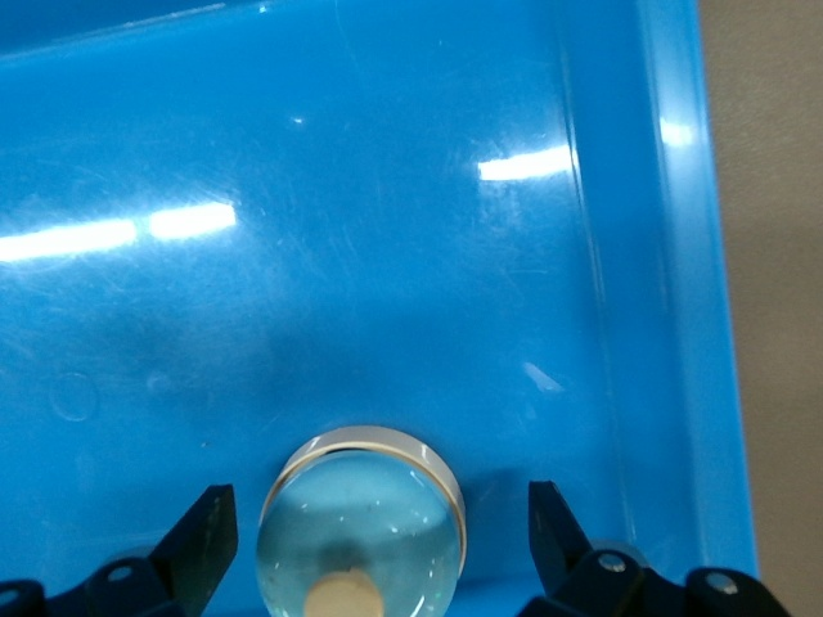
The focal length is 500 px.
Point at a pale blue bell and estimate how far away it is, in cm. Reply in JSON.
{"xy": [361, 540], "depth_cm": 13.2}
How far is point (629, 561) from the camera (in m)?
0.103
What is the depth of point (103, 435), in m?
0.165
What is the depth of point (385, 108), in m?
0.149
